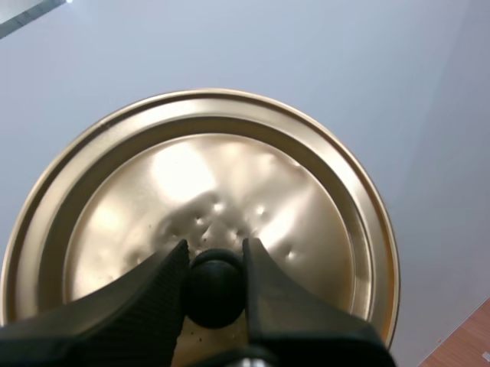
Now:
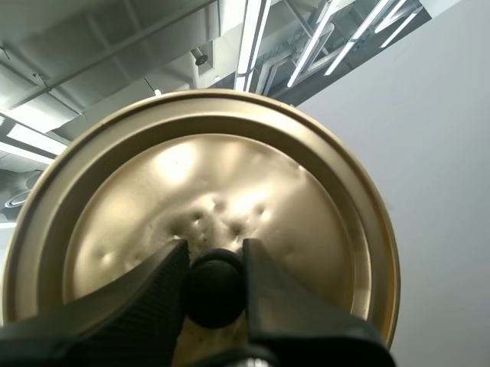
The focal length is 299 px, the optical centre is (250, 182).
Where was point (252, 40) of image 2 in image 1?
out of view
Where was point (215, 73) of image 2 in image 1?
out of view
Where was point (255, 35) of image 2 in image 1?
out of view
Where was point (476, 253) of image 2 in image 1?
[397, 140]
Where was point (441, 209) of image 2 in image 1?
[371, 90]
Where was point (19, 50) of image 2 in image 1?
out of view
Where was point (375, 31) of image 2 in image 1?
out of view
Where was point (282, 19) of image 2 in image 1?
out of view
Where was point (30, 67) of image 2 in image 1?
out of view
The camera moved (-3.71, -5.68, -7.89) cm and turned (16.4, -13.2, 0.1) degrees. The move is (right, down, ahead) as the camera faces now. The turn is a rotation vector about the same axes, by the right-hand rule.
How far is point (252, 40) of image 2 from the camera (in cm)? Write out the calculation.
Match in image 1: out of view, so can't triangulate
Depth: about 228.3 cm
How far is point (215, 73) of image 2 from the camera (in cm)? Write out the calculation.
Match in image 1: out of view, so can't triangulate
Depth: about 293.8 cm
